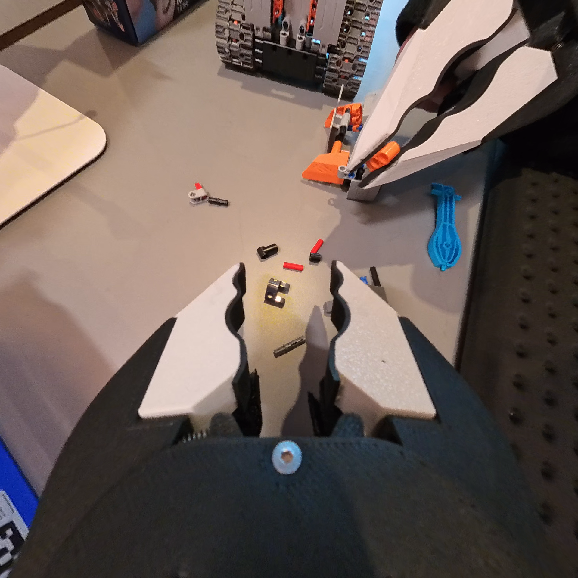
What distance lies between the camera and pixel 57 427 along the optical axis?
14.3 cm

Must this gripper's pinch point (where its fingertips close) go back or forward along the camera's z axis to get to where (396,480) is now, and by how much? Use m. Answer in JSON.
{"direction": "back", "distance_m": 0.106}

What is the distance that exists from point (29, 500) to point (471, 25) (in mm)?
319

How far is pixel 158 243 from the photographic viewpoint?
191 mm

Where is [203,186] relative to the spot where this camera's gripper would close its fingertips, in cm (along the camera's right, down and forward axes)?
(-7.6, -7.5, 6.4)

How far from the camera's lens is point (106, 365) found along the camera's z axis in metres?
0.157

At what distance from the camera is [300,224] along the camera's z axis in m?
0.213

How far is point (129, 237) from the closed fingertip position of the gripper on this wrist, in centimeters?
13.3

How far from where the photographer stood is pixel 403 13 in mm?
131

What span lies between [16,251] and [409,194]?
0.331 metres

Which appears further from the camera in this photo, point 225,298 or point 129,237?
point 129,237

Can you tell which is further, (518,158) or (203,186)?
(518,158)

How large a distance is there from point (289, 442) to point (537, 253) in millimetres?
267

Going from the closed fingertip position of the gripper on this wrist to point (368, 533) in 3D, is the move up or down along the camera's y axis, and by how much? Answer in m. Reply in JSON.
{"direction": "down", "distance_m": 0.056}

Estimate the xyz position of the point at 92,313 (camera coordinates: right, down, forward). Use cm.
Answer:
(-13.6, 1.7, 16.7)

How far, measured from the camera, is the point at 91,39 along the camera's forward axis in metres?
0.265

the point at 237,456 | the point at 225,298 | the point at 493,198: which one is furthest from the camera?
the point at 493,198

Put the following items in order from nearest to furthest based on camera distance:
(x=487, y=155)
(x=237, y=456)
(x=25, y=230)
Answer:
(x=237, y=456), (x=25, y=230), (x=487, y=155)

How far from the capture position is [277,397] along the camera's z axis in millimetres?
162

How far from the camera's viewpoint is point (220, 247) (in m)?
0.197

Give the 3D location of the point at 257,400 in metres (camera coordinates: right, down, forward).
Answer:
(-0.021, 0.074, 0.160)

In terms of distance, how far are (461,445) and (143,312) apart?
0.607 ft

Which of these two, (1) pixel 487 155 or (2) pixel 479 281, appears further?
(1) pixel 487 155

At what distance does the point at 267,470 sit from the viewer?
0.156 ft

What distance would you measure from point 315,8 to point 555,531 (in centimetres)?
41.9

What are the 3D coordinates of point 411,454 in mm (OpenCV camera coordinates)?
(25, 34, 50)

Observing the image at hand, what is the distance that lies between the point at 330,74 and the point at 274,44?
0.062 metres
